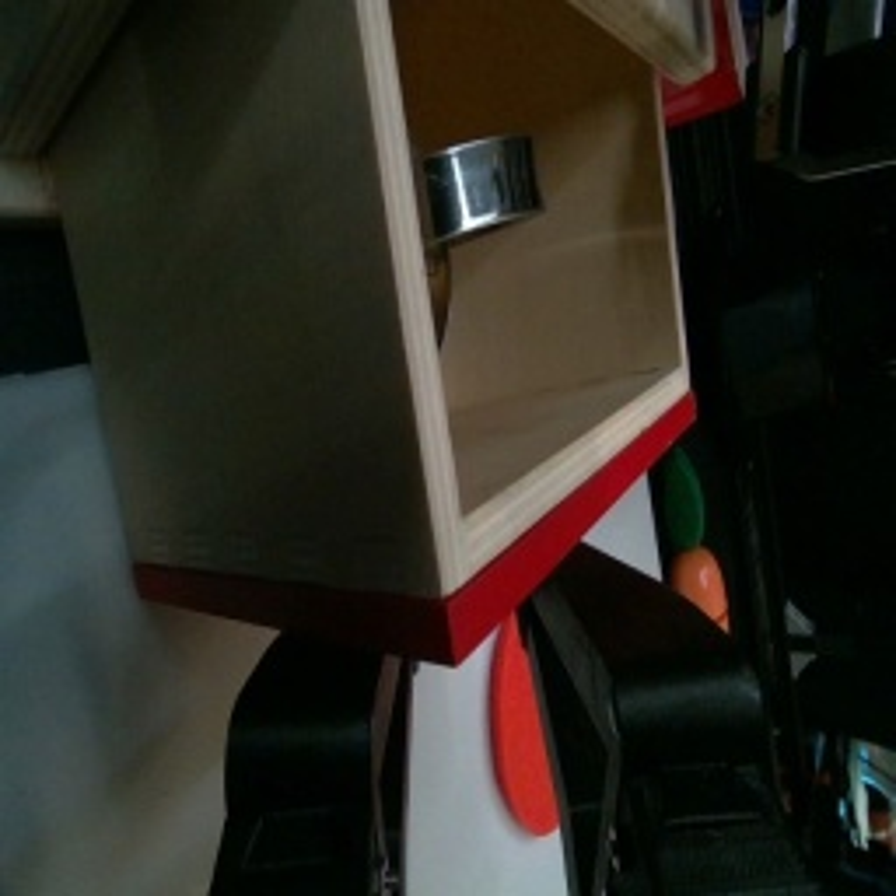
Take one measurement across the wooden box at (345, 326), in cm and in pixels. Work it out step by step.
Real span ~ 12.1 cm
Edges: (91, 354), (676, 290)
Span in pixels = sqrt((676 - 91)**2 + (354 - 290)**2) = 588 px
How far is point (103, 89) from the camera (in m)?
0.083
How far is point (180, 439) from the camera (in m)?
0.087
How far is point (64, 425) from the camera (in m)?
0.099
